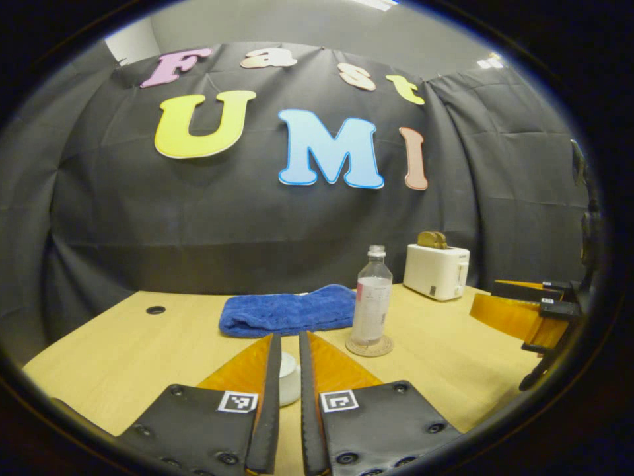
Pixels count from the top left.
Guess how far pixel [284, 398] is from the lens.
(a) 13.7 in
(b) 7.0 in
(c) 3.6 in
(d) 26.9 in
(b)
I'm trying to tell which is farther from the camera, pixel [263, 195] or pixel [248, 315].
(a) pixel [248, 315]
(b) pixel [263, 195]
(b)
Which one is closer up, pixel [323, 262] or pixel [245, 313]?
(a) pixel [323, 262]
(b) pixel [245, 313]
(b)
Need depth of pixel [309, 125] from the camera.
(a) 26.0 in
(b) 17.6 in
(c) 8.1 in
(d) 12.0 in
(a)
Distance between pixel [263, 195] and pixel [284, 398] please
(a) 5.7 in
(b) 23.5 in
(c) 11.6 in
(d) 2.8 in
(b)
